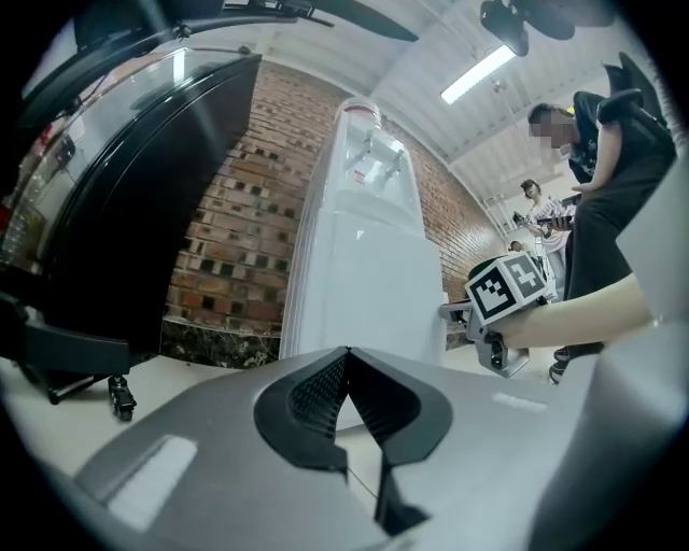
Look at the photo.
Measured from the camera, is the dispenser @ (371, 258) farther than pixel (261, 140)? True or false?
Answer: false
Could you check if pixel (278, 217) is closer to the camera than 10 inches? True or false?
Answer: false
Depth to pixel (209, 196), please. Round it. Say it as you would aloud.
Answer: nineteen inches
